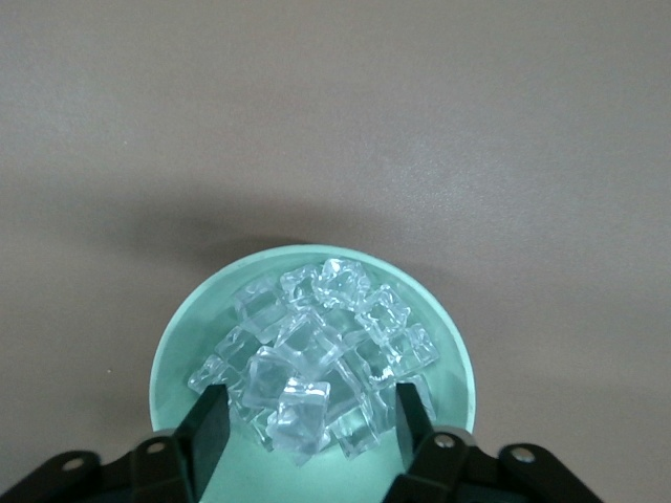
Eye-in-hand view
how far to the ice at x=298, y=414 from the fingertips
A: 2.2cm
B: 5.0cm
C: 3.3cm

C

